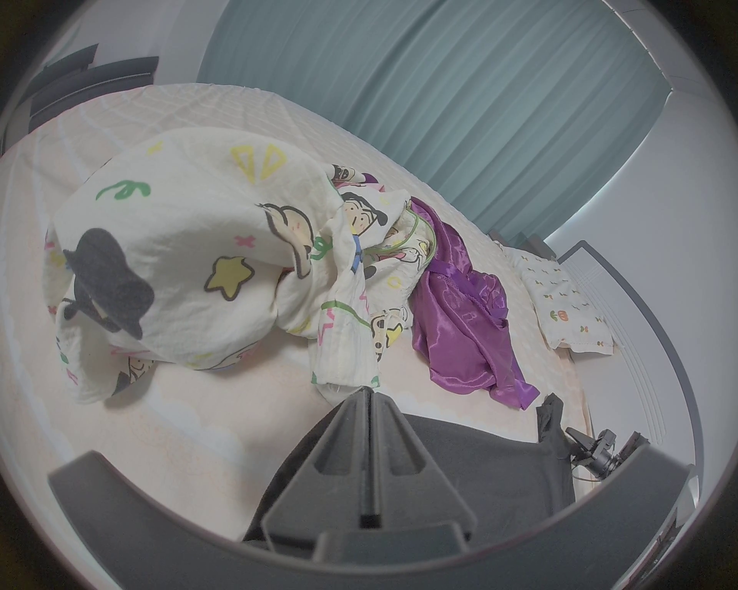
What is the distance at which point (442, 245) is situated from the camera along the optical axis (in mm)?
230

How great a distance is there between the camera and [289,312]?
100mm

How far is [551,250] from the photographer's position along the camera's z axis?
1.047 meters

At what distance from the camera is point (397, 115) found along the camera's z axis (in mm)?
1006

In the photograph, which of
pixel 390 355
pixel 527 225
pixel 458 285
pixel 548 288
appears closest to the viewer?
pixel 390 355

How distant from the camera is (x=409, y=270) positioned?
180 millimetres

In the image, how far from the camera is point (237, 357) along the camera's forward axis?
0.291 feet

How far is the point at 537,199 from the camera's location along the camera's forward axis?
1.080 m

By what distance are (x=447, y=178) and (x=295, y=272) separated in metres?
1.479

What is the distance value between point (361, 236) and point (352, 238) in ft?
0.085

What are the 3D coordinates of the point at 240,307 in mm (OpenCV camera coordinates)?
(-56, 5, 79)

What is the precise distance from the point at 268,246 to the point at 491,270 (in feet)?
2.198

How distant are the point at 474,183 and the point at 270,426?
5.163 ft

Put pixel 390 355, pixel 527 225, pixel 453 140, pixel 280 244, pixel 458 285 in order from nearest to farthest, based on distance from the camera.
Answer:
pixel 280 244
pixel 390 355
pixel 458 285
pixel 453 140
pixel 527 225

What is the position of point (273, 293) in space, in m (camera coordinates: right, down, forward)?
(-0.046, -0.001, 0.091)

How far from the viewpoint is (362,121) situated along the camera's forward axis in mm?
1071

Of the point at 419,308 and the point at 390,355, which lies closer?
the point at 390,355

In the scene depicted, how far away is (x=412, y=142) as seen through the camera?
1098 millimetres

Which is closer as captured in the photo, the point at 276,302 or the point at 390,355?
the point at 276,302

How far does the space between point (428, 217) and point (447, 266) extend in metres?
0.078

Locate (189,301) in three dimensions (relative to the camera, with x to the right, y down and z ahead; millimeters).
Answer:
(-68, 2, 60)

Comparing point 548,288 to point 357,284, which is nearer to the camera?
point 357,284
